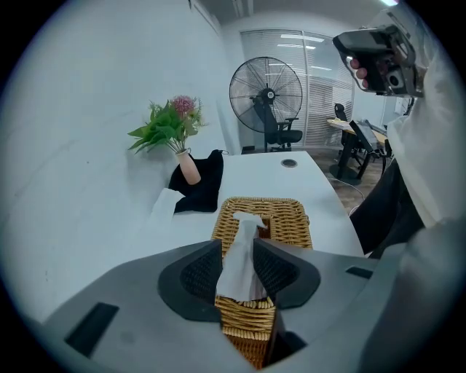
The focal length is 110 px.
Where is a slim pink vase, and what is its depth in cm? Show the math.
Position in the image: (188, 167)
Edge pixels: (181, 153), (195, 183)
Size in pixels = sqrt((195 - 181)^2 + (183 - 153)^2) = 33 px
Real size: about 12.0 cm
Depth = focal length * real size / size in pixels = 110 * 12.0 / 33 = 40.0 cm
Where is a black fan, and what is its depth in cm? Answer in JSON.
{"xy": [266, 91], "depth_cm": 85.5}
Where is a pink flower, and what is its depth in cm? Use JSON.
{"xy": [183, 104], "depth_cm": 27.1}
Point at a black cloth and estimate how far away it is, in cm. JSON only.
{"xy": [201, 197], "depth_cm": 31.8}
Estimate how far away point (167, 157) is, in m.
0.41
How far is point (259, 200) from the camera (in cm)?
17.3
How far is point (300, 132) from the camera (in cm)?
157.1
